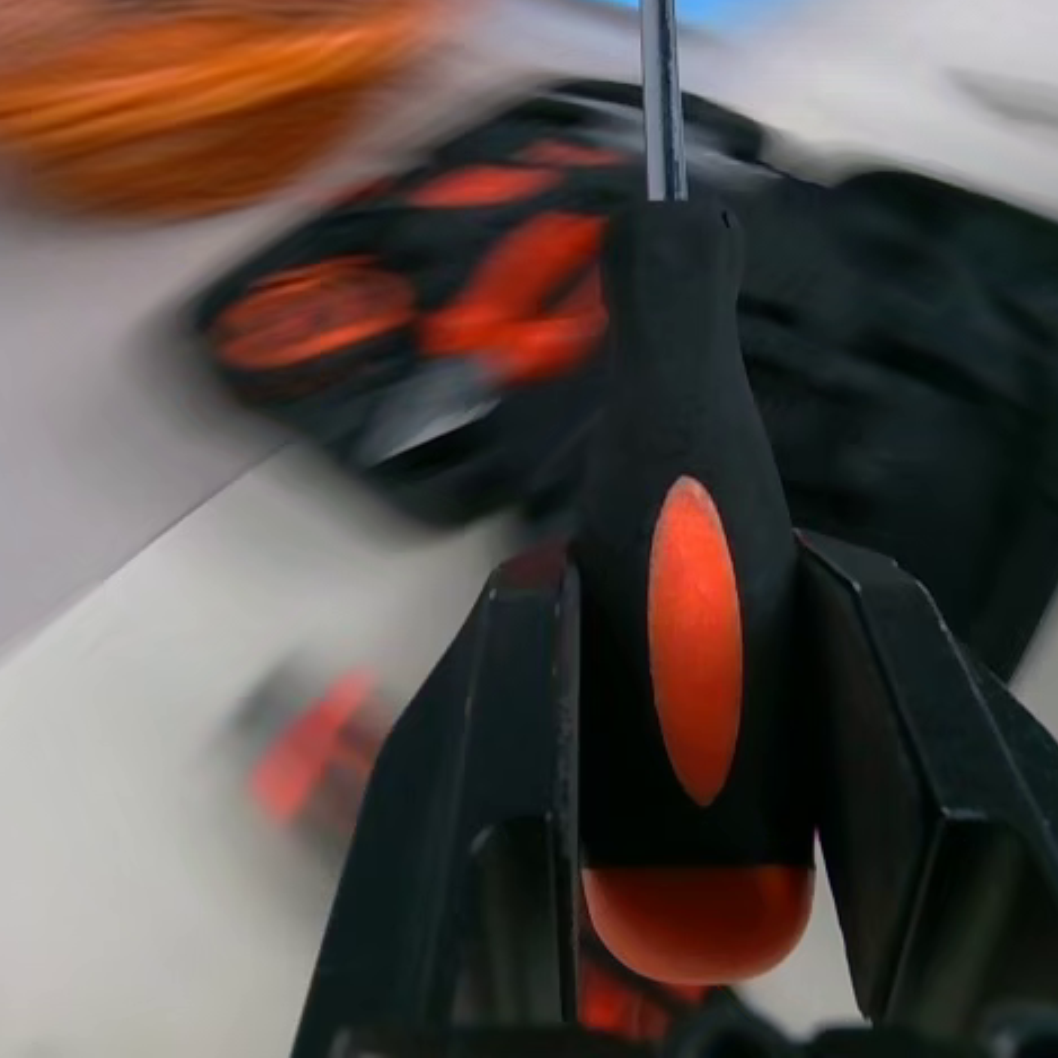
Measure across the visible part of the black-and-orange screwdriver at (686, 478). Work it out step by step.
True size ≈ 1.9 cm
Opposite edges: (584, 483), (778, 475)
Size in pixels = √((778 - 584)² + (483 - 475)²) = 194 px
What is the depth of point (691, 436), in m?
0.086
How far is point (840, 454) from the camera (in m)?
0.268
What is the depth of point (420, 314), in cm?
29.5
